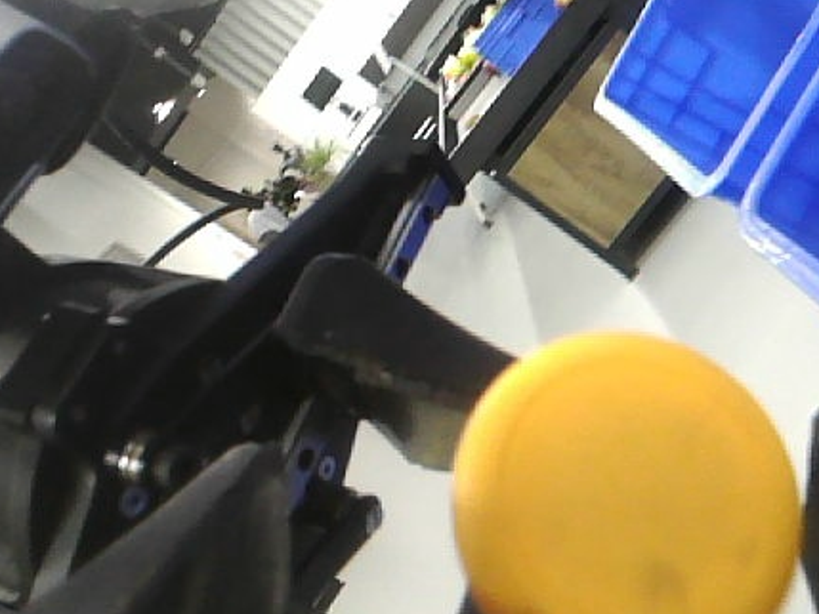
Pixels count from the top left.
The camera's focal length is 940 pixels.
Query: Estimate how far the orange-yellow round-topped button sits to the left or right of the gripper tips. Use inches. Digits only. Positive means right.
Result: 0.3
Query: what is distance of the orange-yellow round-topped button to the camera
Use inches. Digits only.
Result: 3.7
